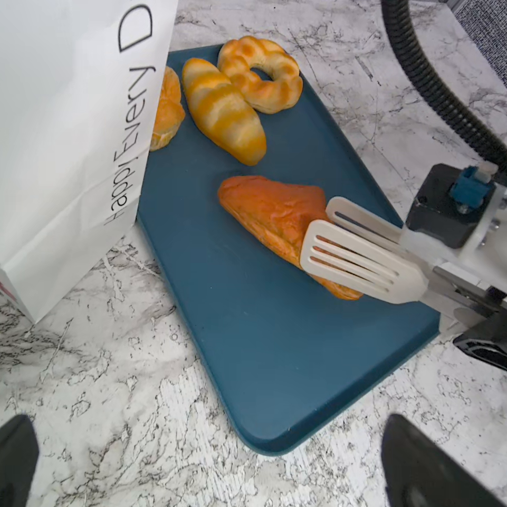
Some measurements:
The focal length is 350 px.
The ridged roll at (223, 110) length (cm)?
roughly 12.4 centimetres

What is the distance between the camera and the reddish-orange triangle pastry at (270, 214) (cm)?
roughly 30.7 centimetres

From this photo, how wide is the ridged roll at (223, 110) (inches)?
roughly 2.1 inches

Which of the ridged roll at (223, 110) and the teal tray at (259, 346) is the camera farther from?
the ridged roll

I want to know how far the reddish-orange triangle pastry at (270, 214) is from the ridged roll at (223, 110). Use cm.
roughly 11.3 centimetres

